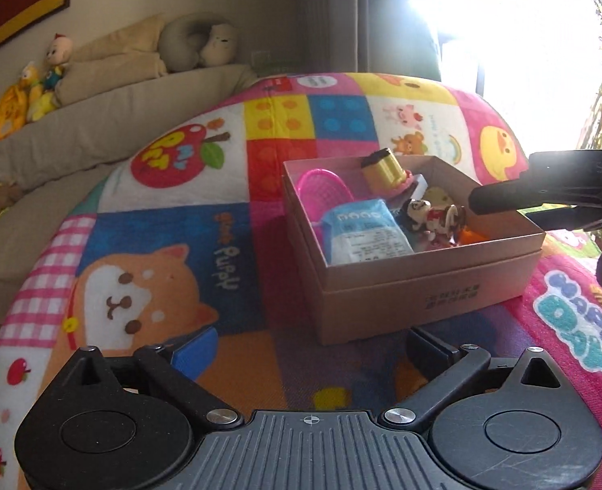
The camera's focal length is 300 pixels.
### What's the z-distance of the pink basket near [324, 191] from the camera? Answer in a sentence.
From the viewpoint of this photo, the pink basket near [324, 191] is 12.0 in away.

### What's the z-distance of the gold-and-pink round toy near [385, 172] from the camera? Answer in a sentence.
From the viewpoint of this photo, the gold-and-pink round toy near [385, 172] is 12.2 in away.

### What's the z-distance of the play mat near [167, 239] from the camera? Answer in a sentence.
From the viewpoint of this photo, the play mat near [167, 239] is 12.3 in away.

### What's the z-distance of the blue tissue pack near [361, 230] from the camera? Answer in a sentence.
From the viewpoint of this photo, the blue tissue pack near [361, 230] is 9.3 in away.

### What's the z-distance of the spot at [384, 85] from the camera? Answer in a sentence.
From the viewpoint of this photo, the spot at [384, 85] is 19.1 in away.

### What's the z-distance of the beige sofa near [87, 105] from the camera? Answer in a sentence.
From the viewpoint of this photo, the beige sofa near [87, 105] is 32.5 in away.

